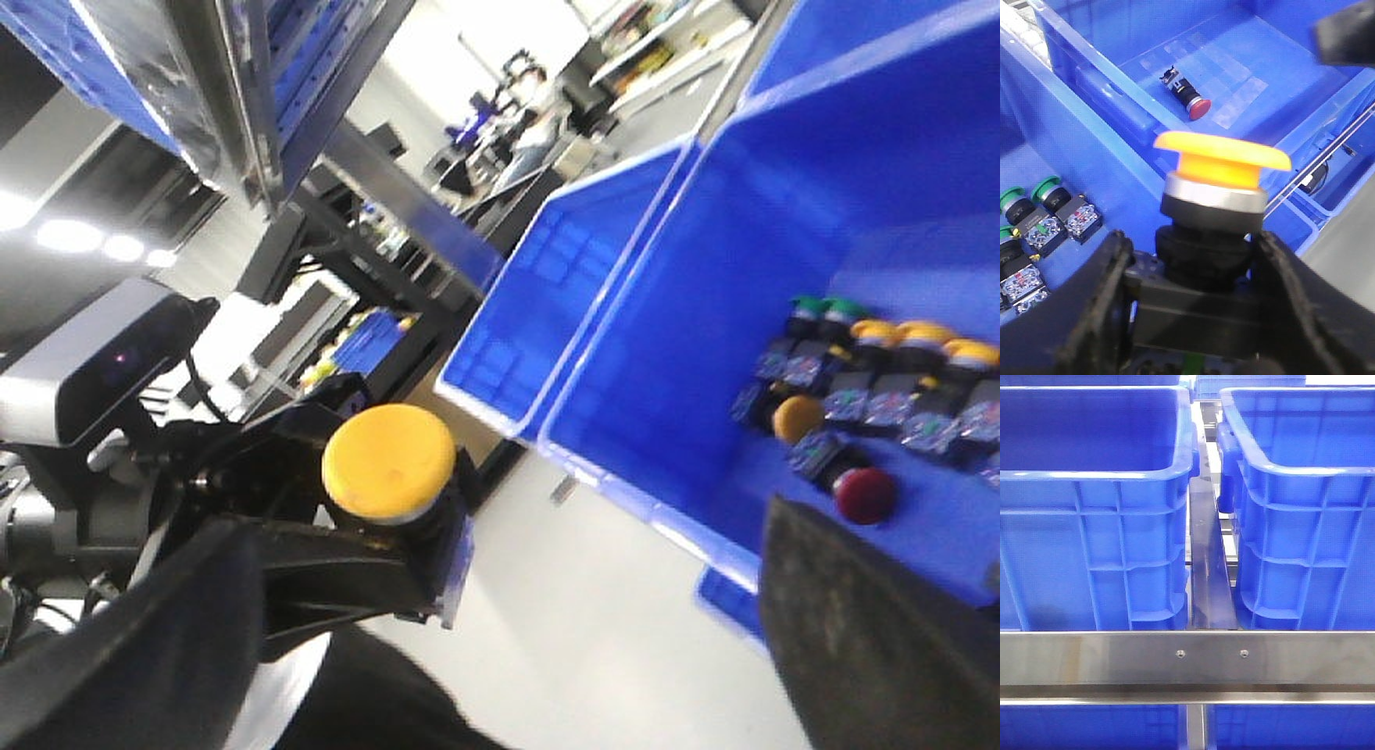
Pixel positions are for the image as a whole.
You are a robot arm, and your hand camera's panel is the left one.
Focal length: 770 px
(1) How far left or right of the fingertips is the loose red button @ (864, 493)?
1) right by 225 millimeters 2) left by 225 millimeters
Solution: 1
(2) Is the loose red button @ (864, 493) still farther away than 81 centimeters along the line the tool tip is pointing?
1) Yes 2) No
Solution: 2
